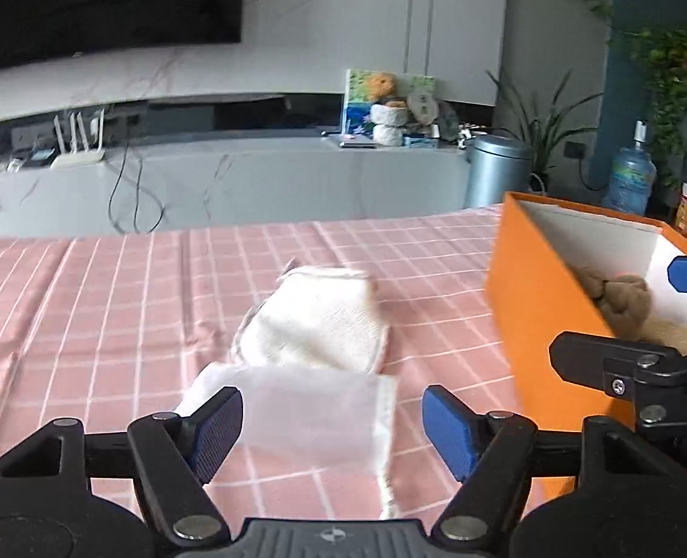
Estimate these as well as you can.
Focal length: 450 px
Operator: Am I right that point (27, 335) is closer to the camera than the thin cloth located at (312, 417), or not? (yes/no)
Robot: No.
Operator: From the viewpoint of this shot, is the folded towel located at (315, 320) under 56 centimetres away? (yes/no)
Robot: Yes.
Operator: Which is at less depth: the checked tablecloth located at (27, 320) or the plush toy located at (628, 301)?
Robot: Of the checked tablecloth located at (27, 320) and the plush toy located at (628, 301), the shallower in depth is the plush toy.
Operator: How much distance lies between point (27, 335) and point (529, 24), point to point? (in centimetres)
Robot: The distance from point (27, 335) to point (529, 24) is 227.2 centimetres.
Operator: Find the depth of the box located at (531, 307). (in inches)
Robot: The distance from the camera to the box located at (531, 307) is 13.4 inches.
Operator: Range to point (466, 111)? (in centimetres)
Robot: The estimated depth of point (466, 111) from the camera is 191.3 centimetres.
